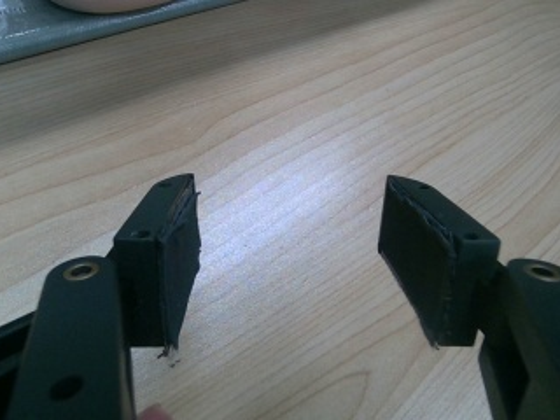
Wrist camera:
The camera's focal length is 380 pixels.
Looking at this photo, what's the depth of the point at (349, 382) in cm? Digits only.

14.3

The point at (312, 72) vs the point at (11, 373): how much deeper into the scene is the first in cm? Digits only.

15.1

What's the depth to the point at (142, 149) in cm? Digits only.

16.6

